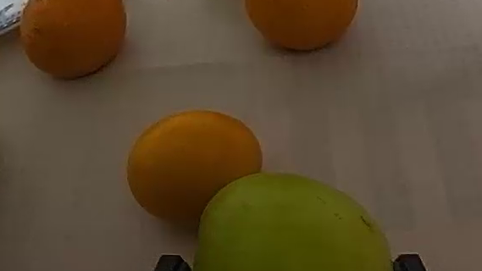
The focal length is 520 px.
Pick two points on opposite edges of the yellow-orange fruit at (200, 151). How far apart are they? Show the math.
Physical span ≈ 3.6 cm
Edges: (139, 206), (237, 119)
Span in the image = sqrt((237 - 139)^2 + (206 - 119)^2) = 131 px
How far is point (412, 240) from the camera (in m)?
0.140
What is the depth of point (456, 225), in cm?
14.1
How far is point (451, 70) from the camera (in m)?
0.176
